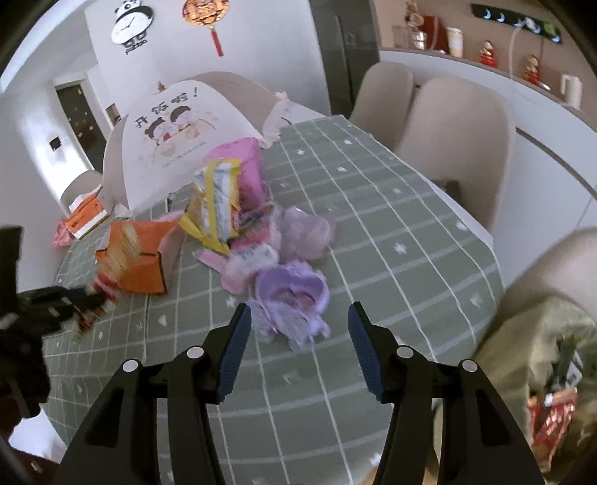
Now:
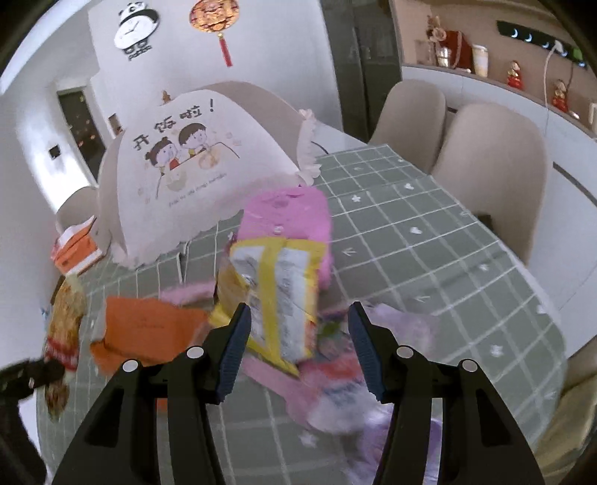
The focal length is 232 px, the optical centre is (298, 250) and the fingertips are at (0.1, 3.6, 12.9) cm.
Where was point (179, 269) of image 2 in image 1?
[166, 208]
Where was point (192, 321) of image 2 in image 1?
[168, 225]
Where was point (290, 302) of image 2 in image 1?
[221, 193]
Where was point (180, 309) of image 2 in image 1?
[161, 220]
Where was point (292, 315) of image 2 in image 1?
[222, 203]
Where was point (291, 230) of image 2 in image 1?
[229, 157]
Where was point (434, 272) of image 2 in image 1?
[347, 193]
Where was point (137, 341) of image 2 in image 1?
[130, 243]
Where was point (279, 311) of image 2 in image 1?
[215, 201]
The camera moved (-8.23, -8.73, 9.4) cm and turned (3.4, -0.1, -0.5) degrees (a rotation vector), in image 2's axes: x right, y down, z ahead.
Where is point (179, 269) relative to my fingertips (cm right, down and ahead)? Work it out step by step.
Same point in image 1: (166, 208)
Lens distortion: too large to triangulate
Depth by eye ≈ 30.2 cm
Right of the camera ≈ -17.3 cm
Down from the camera ≈ 2.7 cm
From the fingertips = (right, down, depth) - fingertips = (-17.3, 2.7, 30.2) - (0.1, 3.6, 12.9) = (-17.4, -0.9, 17.3) cm
If I closed now, would that point be between the fingertips? no
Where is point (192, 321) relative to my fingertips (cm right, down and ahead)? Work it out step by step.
Same point in image 1: (168, 225)
Lens distortion: too large to triangulate
Depth by eye ≈ 19.8 cm
Right of the camera ≈ -10.2 cm
Down from the camera ≈ 6.8 cm
From the fingertips = (right, down, depth) - fingertips = (-10.2, 6.8, 19.8) - (0.1, 3.6, 12.9) = (-10.3, 3.2, 6.9) cm
If I closed now, would that point be between the fingertips? no
